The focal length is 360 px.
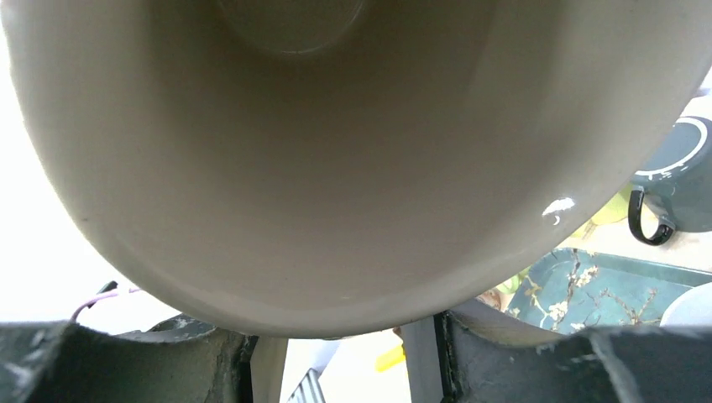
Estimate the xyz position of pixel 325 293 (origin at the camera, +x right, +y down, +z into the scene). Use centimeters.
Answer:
(-0.6, 1.7, 6.9)

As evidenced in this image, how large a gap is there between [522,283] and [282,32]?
46.8 centimetres

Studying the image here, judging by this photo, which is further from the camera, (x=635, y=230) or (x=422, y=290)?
(x=635, y=230)

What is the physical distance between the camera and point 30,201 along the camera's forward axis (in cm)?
69.5

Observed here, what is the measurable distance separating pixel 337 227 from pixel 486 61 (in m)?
0.057

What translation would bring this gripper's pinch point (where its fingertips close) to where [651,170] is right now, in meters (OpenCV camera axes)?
(0.294, -0.054, 0.203)

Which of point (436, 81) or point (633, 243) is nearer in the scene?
point (436, 81)

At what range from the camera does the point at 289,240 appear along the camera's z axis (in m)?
0.077

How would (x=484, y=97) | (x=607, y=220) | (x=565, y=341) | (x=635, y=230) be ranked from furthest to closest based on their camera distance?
(x=607, y=220), (x=635, y=230), (x=484, y=97), (x=565, y=341)

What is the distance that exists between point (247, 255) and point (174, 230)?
0.014 meters

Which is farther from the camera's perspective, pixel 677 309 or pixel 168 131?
pixel 677 309

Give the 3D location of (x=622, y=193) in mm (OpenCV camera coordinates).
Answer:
(320, -13, 431)

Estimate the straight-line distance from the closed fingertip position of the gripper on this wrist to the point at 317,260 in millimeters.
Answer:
75

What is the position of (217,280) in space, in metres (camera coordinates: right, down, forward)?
(-0.024, 0.013, 0.062)

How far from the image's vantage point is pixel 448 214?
0.259 ft

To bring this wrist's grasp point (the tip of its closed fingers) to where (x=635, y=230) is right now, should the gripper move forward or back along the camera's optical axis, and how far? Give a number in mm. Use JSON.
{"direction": "forward", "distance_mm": 227}

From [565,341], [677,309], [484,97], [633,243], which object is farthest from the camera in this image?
[633,243]

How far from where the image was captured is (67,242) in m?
0.716

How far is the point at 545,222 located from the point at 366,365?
702mm

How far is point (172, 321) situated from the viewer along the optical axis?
0.078 m

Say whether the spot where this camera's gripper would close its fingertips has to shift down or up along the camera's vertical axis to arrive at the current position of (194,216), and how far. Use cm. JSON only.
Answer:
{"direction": "up", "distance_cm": 1.8}

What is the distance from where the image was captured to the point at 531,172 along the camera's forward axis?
74 mm

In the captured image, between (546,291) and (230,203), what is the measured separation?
490 mm

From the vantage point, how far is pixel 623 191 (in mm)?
431

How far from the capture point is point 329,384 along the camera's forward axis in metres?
0.764

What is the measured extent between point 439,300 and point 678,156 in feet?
1.301

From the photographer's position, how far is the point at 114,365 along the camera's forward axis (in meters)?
0.040
